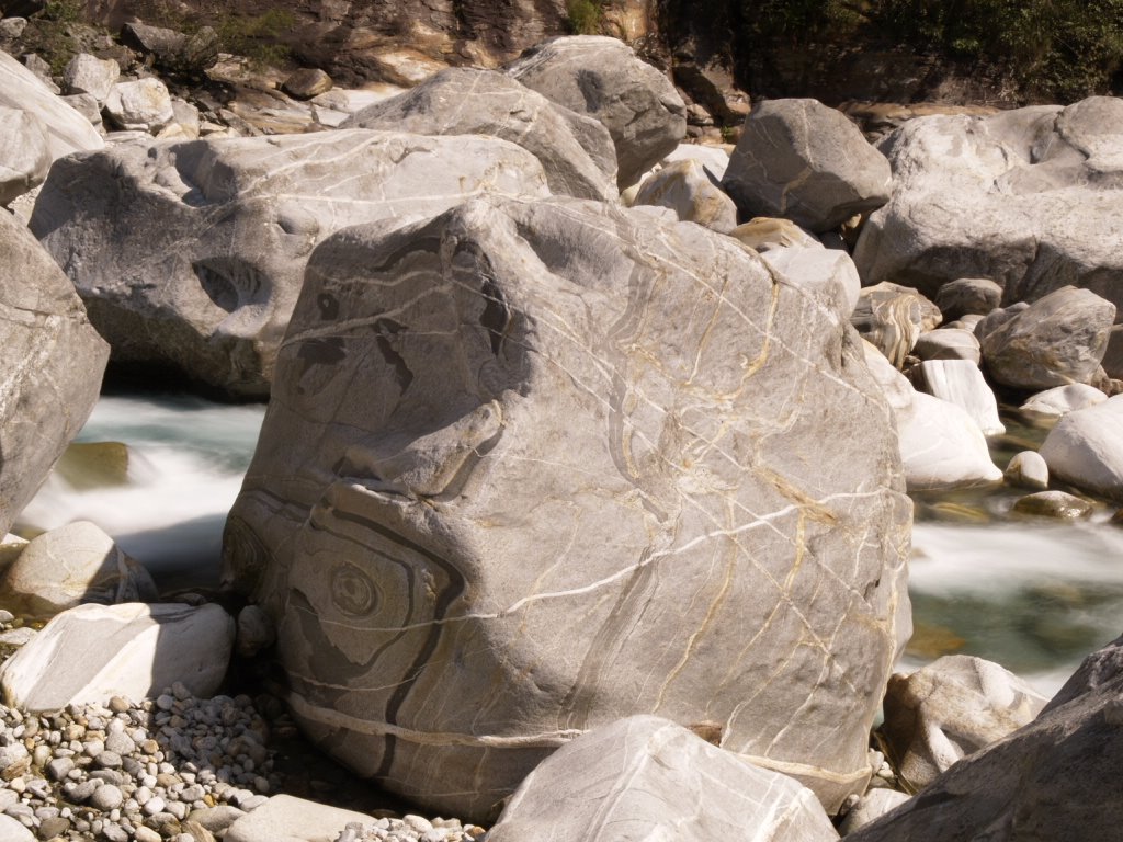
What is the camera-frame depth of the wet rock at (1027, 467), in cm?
779.3
